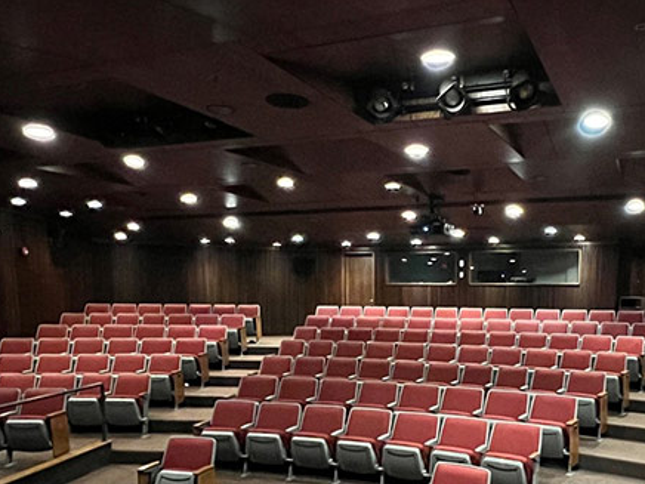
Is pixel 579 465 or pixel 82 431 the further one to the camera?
pixel 82 431

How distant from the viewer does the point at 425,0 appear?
9.71 ft

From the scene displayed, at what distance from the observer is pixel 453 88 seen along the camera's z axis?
13.5 ft

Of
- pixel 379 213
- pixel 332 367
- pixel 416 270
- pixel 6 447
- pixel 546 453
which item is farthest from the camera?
pixel 416 270

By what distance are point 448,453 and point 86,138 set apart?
4.10 meters

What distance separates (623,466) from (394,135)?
132 inches

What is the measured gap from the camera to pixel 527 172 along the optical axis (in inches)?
245

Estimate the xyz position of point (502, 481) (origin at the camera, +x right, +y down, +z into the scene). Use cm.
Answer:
(135, 181, 419)

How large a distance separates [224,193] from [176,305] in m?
4.69

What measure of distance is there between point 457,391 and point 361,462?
4.02 feet

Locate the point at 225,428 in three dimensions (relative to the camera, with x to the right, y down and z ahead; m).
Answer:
(-0.89, 1.80, 5.83)

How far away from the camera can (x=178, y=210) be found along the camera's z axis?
964cm

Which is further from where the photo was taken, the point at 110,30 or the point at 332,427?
the point at 332,427

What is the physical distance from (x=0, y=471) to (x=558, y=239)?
29.7 feet

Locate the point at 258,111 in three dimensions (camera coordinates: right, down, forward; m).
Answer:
(-0.39, -0.87, 4.77)

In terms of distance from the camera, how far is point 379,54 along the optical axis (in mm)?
3968

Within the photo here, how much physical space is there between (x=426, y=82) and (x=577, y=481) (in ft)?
10.8

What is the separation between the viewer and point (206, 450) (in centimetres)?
487

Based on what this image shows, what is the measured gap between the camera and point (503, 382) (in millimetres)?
5852

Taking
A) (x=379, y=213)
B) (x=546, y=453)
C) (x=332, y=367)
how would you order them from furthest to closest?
1. (x=379, y=213)
2. (x=332, y=367)
3. (x=546, y=453)

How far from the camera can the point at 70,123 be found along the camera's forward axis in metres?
6.02

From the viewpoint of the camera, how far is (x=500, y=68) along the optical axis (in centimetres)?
413

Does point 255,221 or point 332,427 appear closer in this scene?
point 332,427
